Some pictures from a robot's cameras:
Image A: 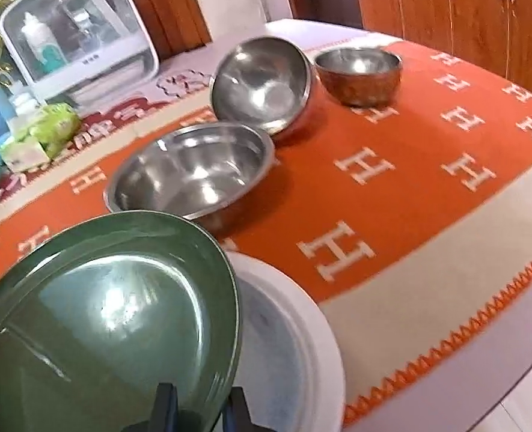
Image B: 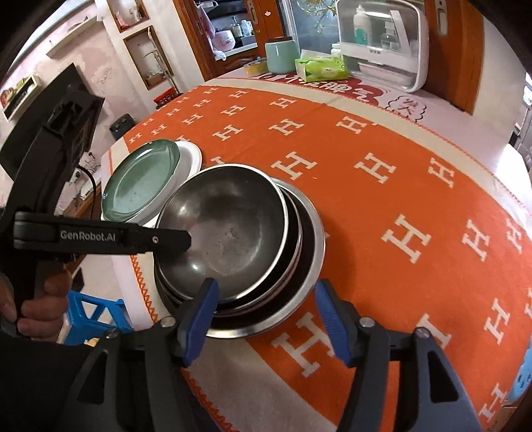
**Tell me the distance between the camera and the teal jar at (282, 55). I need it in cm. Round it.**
Approximately 46 centimeters

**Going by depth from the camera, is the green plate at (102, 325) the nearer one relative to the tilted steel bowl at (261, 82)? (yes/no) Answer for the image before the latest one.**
Yes

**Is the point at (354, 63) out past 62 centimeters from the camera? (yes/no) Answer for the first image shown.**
No

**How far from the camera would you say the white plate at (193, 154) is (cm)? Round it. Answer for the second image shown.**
Approximately 31 centimeters

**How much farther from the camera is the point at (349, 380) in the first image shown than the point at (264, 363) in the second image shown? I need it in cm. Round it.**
5 centimeters

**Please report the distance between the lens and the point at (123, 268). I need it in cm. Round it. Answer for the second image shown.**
Approximately 24 centimeters

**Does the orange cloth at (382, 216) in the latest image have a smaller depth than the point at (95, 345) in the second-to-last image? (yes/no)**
No

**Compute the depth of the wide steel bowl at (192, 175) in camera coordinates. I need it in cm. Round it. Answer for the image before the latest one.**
Approximately 36 centimeters

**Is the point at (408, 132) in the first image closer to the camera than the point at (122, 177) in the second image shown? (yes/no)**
No

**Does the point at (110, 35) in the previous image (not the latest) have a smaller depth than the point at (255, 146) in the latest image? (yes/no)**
No

